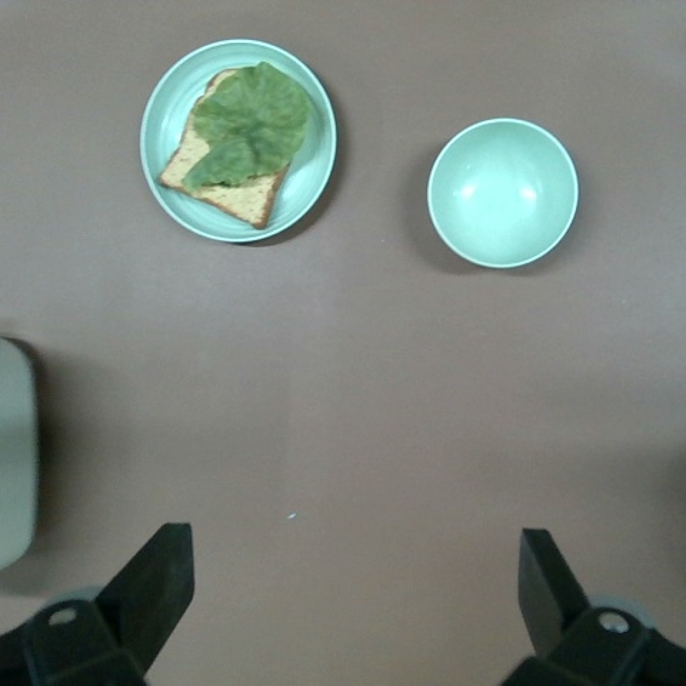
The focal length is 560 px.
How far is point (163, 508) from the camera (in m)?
0.594
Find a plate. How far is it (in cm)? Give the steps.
Location: (182, 85)
Endpoints: (238, 40), (238, 242)
Span in pixels = 242 - 40 = 202 px
True span ≈ 19.8 cm
Depth = focal length · true span / span in pixels = 560 · 19.8 / 202 = 54.9 cm
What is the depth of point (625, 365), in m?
0.553
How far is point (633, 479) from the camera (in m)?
0.558
